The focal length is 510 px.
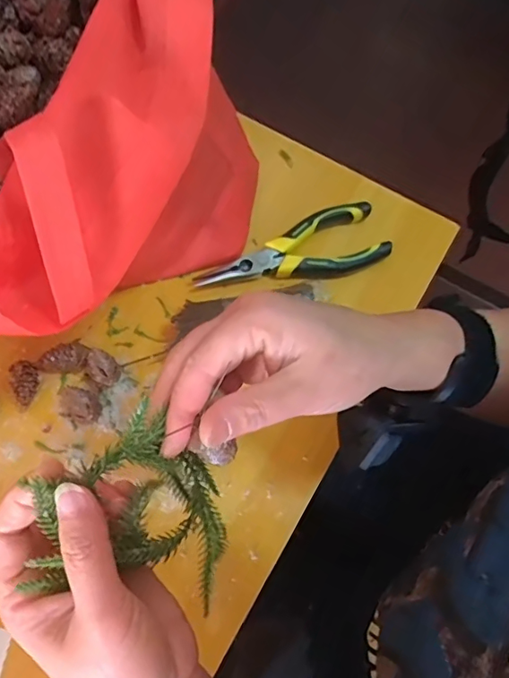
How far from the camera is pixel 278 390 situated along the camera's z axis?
0.225 meters

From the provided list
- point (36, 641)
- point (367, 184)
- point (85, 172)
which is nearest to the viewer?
point (36, 641)

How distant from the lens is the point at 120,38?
13.01 inches

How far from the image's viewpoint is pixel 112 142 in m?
0.306

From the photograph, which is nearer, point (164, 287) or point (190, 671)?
point (190, 671)

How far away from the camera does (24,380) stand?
365mm

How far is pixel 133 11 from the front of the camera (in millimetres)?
339

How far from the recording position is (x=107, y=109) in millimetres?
299

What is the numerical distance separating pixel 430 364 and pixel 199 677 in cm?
18.3

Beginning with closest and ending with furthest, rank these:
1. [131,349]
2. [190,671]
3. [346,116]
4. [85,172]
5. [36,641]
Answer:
[36,641] < [190,671] < [85,172] < [131,349] < [346,116]

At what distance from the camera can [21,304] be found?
311 millimetres

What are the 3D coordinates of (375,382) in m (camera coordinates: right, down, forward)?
(0.055, 0.022, 0.246)

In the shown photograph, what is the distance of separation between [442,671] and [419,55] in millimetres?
722

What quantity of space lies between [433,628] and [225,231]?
1.009ft

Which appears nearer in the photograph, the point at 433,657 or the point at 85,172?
the point at 433,657

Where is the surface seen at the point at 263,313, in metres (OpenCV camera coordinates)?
(0.003, -0.010, 0.227)

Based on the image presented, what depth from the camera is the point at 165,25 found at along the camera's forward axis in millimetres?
343

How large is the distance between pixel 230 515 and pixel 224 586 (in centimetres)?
5.0

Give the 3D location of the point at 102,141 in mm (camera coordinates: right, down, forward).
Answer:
(-88, -110, 304)

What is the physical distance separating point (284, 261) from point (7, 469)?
10.60 inches

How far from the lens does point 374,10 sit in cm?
67.4

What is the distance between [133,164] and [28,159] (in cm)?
7.0

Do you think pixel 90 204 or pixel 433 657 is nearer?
pixel 433 657
